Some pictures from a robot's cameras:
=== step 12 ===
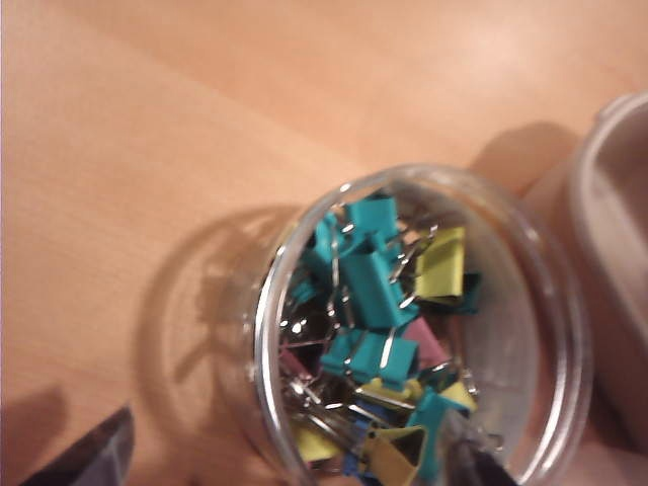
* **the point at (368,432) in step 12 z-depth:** 129 mm.
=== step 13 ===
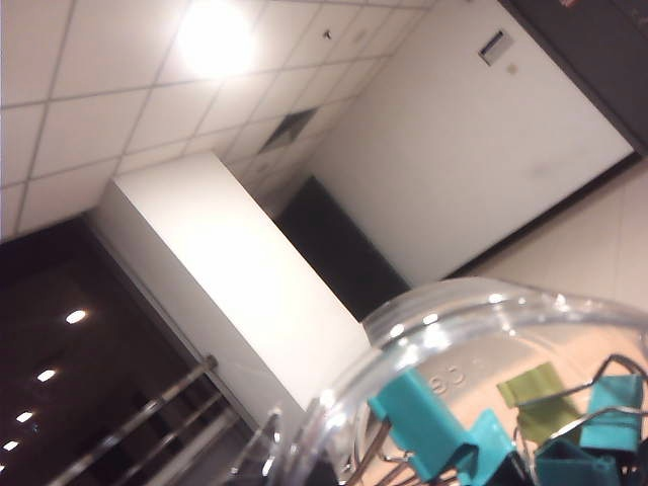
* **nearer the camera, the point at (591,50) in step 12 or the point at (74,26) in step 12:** The point at (74,26) in step 12.
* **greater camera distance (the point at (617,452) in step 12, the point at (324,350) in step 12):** The point at (617,452) in step 12.
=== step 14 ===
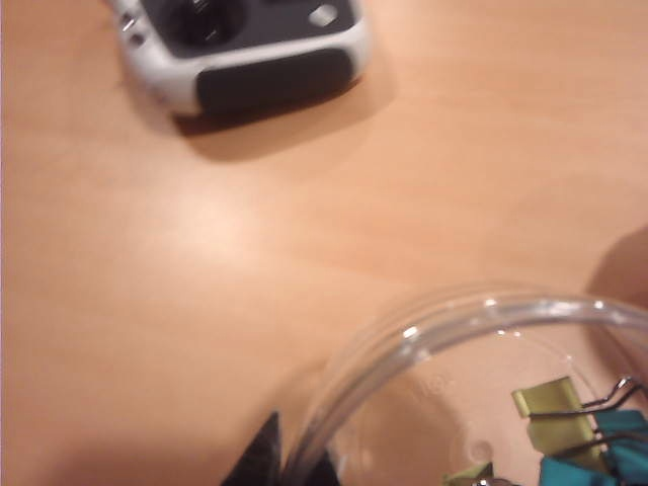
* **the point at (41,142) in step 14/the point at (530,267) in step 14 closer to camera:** The point at (530,267) in step 14.
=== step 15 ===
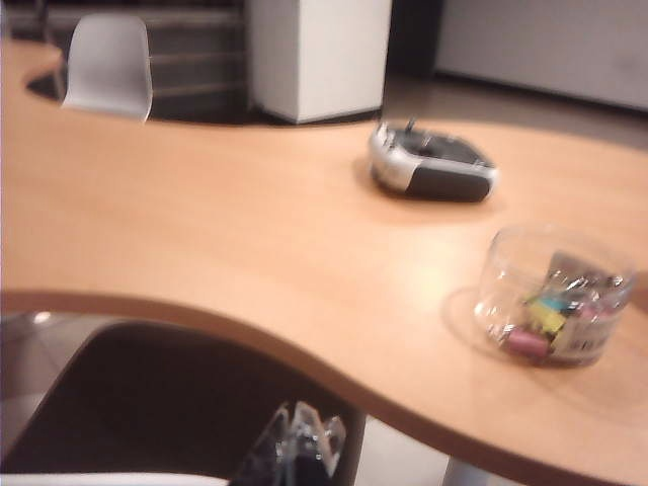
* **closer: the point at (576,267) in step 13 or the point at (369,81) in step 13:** The point at (576,267) in step 13.
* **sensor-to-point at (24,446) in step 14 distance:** 235 mm.
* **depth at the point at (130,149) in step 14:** 309 mm.
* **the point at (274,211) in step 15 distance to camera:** 520 mm.
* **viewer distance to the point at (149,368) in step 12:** 148 mm.
